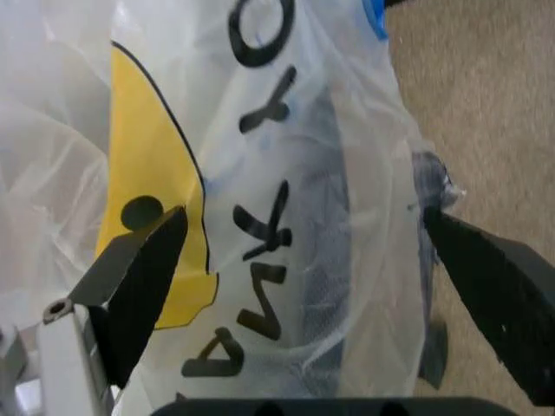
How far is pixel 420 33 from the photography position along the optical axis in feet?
1.43

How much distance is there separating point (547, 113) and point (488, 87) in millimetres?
75

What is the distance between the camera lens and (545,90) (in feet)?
1.26

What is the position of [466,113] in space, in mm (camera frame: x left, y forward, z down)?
(-284, 409, -106)

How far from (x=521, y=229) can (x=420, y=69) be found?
0.22 metres

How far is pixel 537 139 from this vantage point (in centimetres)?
38.2

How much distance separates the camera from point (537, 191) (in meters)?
0.38

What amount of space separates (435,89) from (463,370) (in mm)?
301

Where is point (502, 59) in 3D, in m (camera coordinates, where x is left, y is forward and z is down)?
(-0.332, 0.403, -0.164)

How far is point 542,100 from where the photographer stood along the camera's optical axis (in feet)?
1.26

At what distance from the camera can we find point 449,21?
0.43 m

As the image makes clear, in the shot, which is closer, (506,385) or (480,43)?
(506,385)

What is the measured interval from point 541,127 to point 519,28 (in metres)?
0.12

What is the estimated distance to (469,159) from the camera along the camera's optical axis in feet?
1.32

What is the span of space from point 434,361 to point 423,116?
0.869ft

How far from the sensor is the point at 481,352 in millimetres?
360

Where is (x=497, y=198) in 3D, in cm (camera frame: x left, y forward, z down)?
(-31.2, 38.7, -1.2)

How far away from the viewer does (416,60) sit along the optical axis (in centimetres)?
43.4

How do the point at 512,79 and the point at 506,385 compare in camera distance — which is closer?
the point at 506,385

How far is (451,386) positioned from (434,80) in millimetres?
329

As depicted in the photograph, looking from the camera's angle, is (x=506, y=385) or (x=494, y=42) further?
(x=494, y=42)
